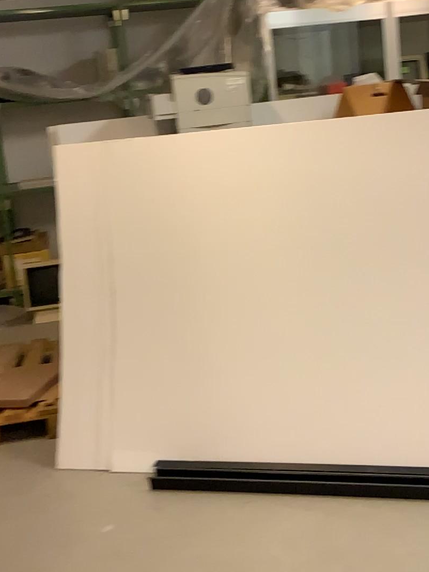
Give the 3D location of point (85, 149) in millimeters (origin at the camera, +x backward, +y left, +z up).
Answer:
(-3667, 556, 592)

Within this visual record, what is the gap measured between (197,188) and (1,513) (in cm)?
147

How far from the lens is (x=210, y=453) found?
355 cm

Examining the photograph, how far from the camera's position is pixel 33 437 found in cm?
406

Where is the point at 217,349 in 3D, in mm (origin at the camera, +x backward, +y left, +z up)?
(-3539, -16, -258)

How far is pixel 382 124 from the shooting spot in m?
3.22

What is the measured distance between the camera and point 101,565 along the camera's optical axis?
2.92m

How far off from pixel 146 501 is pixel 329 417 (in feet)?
2.55

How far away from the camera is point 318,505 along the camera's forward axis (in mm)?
3151

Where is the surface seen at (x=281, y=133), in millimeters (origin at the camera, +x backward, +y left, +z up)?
(-3371, -271, 614)

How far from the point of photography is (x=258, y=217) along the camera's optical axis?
3447mm

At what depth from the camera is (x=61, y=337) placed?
3.71 metres

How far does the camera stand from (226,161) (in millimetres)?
3460

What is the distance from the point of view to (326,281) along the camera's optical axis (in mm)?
3373
